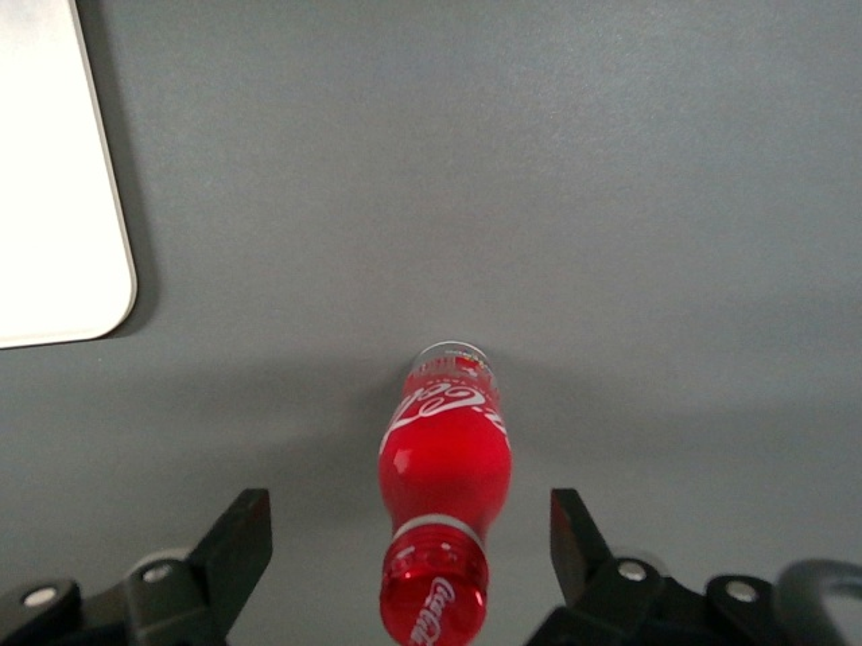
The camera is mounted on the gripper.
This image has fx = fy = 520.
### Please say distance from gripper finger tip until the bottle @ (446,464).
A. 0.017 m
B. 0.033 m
A

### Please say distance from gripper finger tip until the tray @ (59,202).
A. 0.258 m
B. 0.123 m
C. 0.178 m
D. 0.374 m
A

